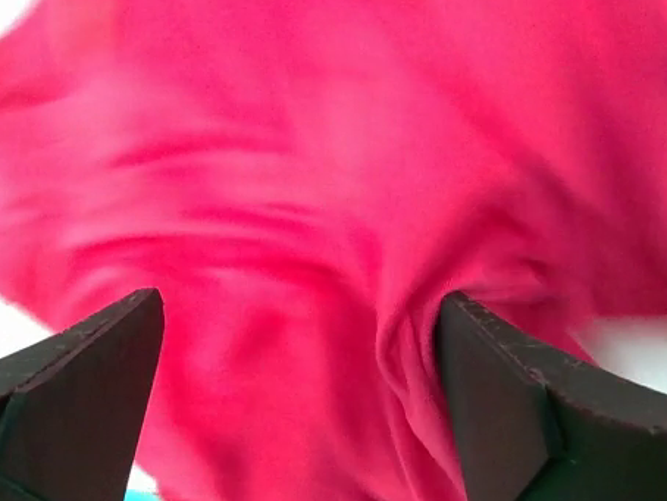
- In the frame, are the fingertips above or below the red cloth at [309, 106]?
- Below.
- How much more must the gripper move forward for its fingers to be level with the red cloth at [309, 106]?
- About 2.7 inches.
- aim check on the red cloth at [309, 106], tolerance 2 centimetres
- yes
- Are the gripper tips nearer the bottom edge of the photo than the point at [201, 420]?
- No.
